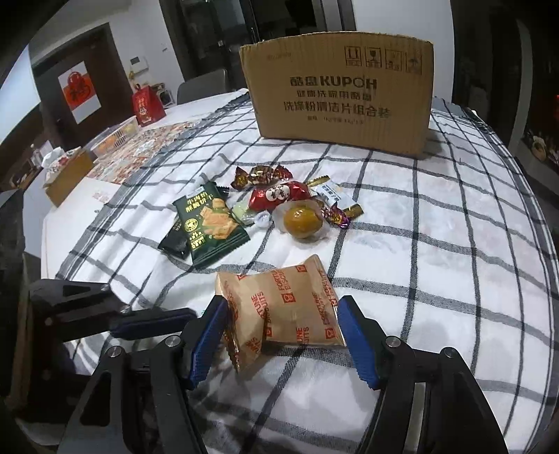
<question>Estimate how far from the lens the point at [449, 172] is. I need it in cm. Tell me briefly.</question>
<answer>I'd estimate 19 centimeters.</answer>
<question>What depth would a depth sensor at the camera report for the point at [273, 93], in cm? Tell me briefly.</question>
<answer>The point at [273, 93] sits about 23 centimeters away.</answer>
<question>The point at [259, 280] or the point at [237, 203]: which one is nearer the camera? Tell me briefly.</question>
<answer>The point at [259, 280] is in front.</answer>
